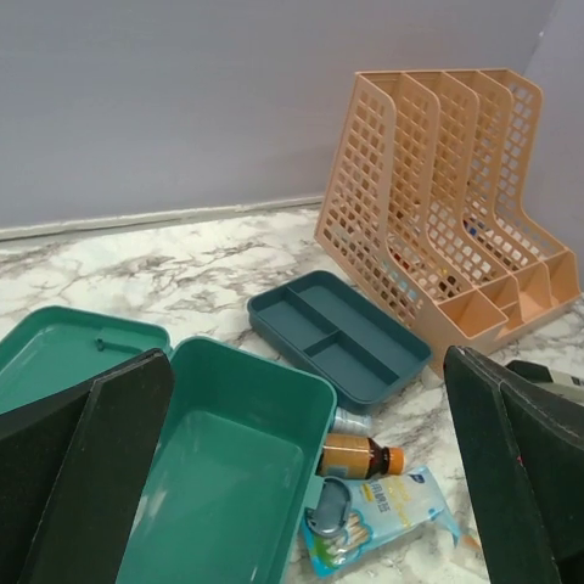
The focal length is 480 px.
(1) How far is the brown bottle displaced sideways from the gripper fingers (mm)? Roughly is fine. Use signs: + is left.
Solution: -31
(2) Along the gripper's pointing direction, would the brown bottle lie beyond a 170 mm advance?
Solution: No.
